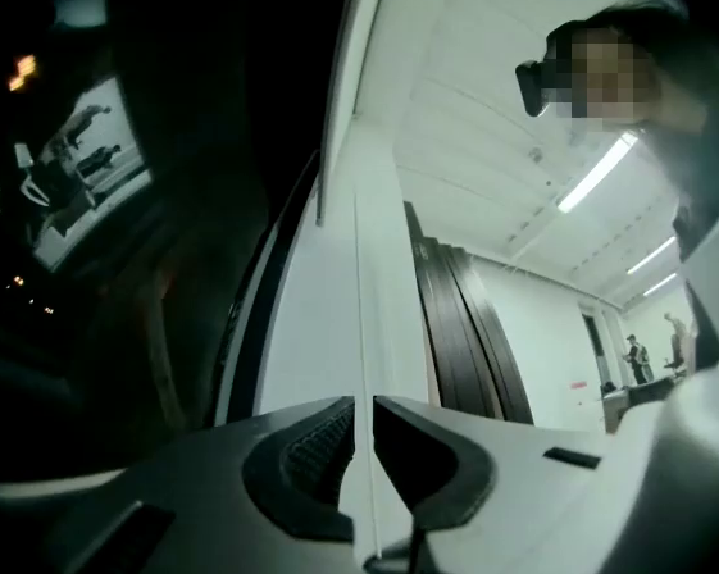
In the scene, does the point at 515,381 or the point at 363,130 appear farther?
the point at 363,130

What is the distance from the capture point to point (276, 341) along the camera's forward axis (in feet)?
0.858

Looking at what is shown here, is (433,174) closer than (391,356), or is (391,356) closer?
(391,356)

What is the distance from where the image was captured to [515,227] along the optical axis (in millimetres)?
1872

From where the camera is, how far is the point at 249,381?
199 mm

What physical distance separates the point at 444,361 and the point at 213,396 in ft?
1.248

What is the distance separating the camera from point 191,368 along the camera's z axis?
0.132 m

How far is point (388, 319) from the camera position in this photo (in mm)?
319

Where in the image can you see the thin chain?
[359,291]

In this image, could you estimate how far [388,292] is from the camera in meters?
0.349

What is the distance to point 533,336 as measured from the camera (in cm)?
178.9

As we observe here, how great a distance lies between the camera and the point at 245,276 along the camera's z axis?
230 mm

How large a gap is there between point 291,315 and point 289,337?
3.5cm

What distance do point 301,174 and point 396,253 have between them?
288 mm

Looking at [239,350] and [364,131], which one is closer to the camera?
[239,350]

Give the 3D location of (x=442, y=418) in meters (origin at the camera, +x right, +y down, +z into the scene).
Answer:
(0.035, 0.054, 0.066)

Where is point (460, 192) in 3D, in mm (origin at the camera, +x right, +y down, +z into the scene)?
(953, -908, 1629)

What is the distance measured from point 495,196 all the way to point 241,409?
2298 mm
